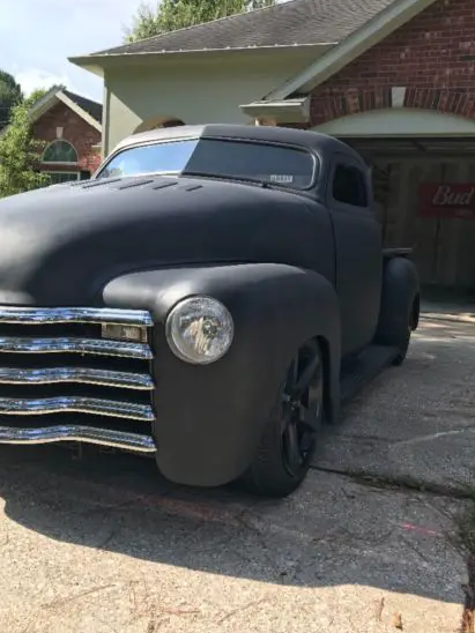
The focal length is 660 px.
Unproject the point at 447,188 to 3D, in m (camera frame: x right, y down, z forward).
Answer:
(5.43, -3.30, 16.81)

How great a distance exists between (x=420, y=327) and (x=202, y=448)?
24.9ft

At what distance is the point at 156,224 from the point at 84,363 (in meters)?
0.74

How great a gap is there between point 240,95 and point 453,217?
6943 mm

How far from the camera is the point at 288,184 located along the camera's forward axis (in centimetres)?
405

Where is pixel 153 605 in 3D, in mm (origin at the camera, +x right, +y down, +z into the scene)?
(-296, 1017, 2329)

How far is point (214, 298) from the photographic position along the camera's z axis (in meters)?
2.55

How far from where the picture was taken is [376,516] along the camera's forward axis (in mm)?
3088

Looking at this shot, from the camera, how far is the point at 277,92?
1053 centimetres

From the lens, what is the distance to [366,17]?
43.8 feet

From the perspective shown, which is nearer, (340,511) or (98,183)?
(340,511)

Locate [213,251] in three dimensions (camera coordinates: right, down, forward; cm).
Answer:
(-12, -31, 315)

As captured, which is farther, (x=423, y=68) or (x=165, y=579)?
(x=423, y=68)

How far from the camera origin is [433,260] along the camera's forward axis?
17.3m

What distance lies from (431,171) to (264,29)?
19.2 ft

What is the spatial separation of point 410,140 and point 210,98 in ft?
13.8

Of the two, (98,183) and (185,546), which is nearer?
(185,546)

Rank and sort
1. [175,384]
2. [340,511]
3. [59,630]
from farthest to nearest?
1. [340,511]
2. [175,384]
3. [59,630]

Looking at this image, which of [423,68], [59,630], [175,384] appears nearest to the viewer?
[59,630]

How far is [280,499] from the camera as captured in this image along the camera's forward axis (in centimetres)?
319

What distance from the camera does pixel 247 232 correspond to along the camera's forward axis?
10.9 ft

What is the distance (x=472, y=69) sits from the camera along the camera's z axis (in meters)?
9.73

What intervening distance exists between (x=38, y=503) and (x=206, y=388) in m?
1.14
